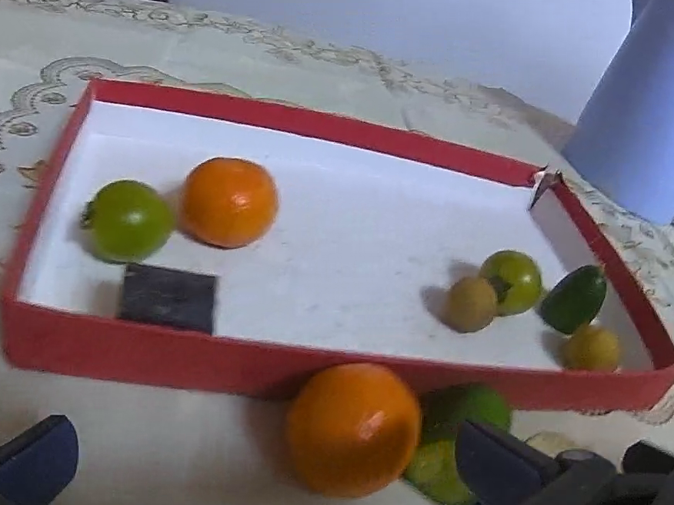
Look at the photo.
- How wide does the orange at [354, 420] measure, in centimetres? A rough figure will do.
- about 4cm
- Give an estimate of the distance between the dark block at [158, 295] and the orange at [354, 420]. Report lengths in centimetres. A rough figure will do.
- about 7cm
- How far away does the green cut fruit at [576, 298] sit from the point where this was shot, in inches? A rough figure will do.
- about 11in
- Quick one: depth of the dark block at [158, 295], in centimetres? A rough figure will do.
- about 18cm
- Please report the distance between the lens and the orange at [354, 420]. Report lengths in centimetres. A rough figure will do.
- about 16cm
